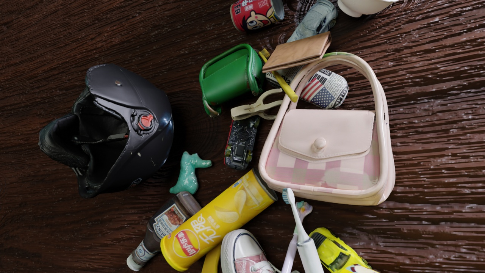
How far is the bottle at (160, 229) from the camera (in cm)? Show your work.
Edge pixels: (193, 196), (127, 264)
Physical span across the line of sight ≈ 19.0 cm
Span in pixels = √((193 − 127)² + (264 − 196)²) = 95 px
Focal length ≈ 350 px
Distance from the camera = focal length × physical span ÷ span in pixels = 350 × 19.0 ÷ 95 = 70.0 cm
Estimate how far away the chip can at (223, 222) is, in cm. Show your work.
Edge pixels: (166, 260), (265, 183)
Physical span across the line of sight ≈ 22.0 cm
Span in pixels = √((265 − 166)² + (260 − 183)²) = 125 px
Distance from the camera = focal length × physical span ÷ span in pixels = 350 × 22.0 ÷ 125 = 61.6 cm
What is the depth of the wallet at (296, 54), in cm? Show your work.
Edge pixels: (264, 64), (329, 46)
Physical span across the line of sight ≈ 11.3 cm
Span in pixels = √((329 − 264)² + (64 − 46)²) = 67 px
Distance from the camera = focal length × physical span ÷ span in pixels = 350 × 11.3 ÷ 67 = 59.0 cm
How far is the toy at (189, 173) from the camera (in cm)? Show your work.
Edge pixels: (187, 151), (171, 193)
Physical span across the line of sight ≈ 9.1 cm
Span in pixels = √((187 − 171)² + (193 − 151)²) = 45 px
Distance from the camera = focal length × physical span ÷ span in pixels = 350 × 9.1 ÷ 45 = 70.8 cm
